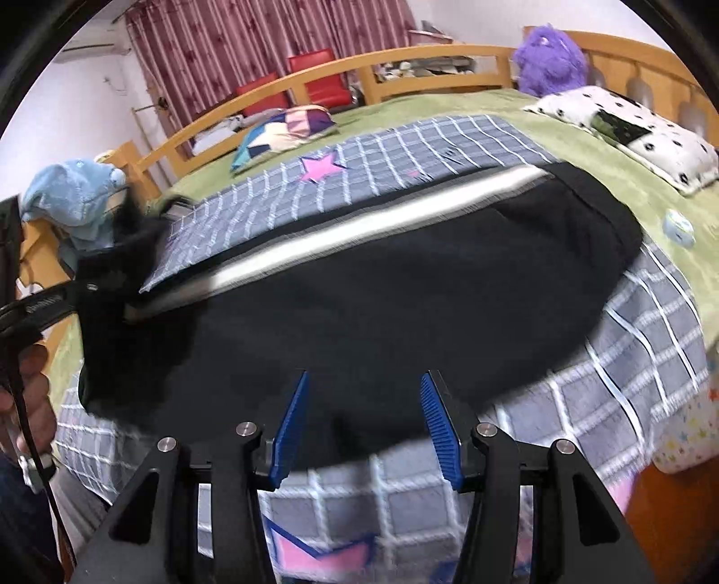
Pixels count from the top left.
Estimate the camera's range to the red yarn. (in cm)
Not in the image.

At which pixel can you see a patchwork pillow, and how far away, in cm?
(282, 134), 71.3 centimetres

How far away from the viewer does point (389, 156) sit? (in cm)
47.3 centimetres.

